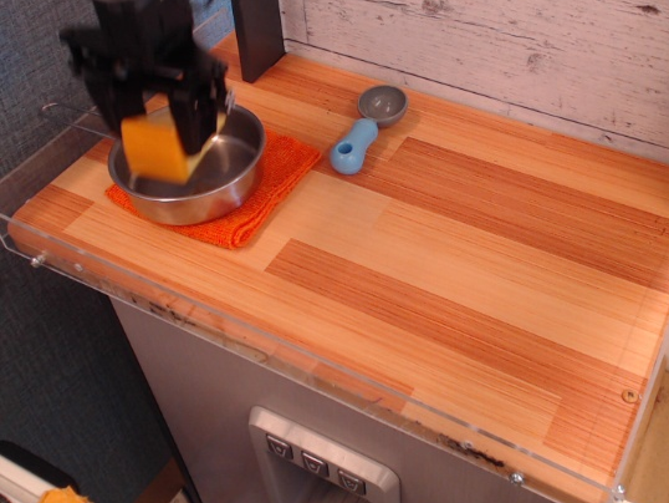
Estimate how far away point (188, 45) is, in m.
0.421
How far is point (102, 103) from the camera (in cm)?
44.1
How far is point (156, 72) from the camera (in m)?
0.433
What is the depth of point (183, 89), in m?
0.417
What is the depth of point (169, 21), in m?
0.414
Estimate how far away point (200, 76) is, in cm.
41.9
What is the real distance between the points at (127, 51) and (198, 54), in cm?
3.7
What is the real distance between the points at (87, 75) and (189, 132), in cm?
6.5
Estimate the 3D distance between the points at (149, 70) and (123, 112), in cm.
3.8
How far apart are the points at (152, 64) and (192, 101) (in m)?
0.028
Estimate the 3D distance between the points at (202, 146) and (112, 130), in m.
0.055
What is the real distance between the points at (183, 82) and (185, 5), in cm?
4.5
